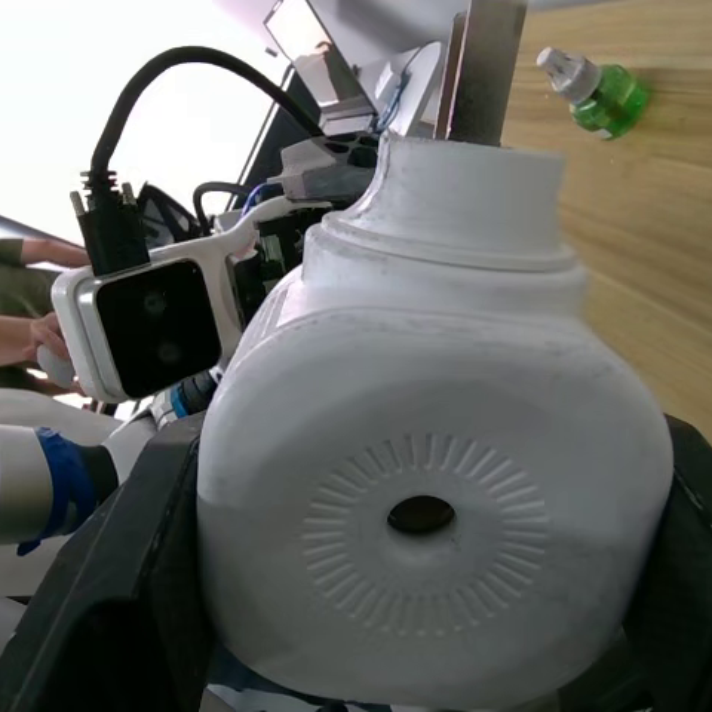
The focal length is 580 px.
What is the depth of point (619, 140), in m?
0.406
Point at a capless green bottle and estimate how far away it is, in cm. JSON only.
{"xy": [607, 97], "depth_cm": 39.5}
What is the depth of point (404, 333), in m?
0.062
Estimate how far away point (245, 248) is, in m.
0.214
